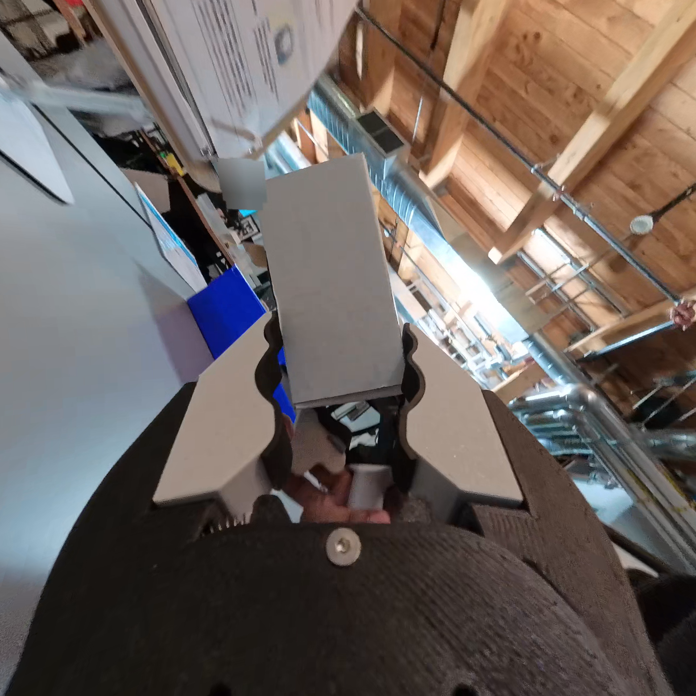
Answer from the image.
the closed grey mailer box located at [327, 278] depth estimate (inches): 5.0
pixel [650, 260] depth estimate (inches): 87.5
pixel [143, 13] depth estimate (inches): 8.1
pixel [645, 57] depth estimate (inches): 58.2
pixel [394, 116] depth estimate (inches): 148.2
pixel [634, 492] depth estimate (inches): 87.9
